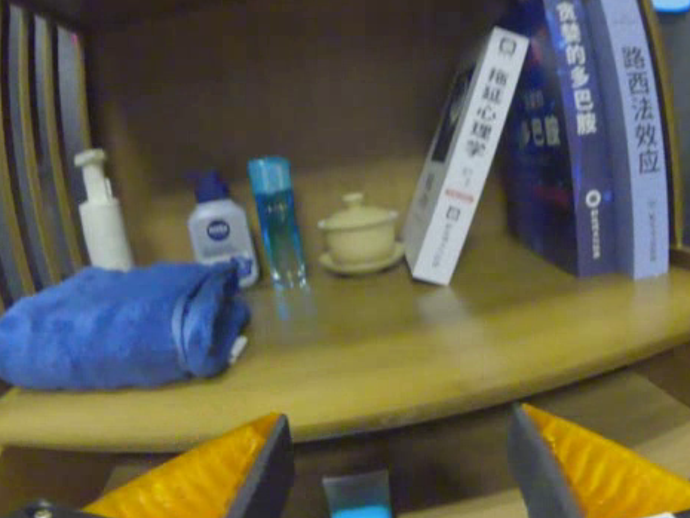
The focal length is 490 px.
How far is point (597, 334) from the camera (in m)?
0.270
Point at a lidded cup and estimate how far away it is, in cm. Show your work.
Position in the image: (359, 235)
Opposite edges: (322, 239), (398, 227)
Size in the image = sqrt((398 - 322)^2 + (239 - 227)^2) = 77 px
True size: about 7.5 cm
Depth = focal length * true size / size in the image = 490 * 7.5 / 77 = 47.7 cm
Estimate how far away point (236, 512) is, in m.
0.086
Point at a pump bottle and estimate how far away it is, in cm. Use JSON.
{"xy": [101, 214], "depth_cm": 40.9}
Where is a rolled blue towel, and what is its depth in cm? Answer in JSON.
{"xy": [119, 325], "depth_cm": 25.2}
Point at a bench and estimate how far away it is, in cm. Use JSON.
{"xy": [389, 355], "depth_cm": 28.7}
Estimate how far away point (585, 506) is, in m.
0.086
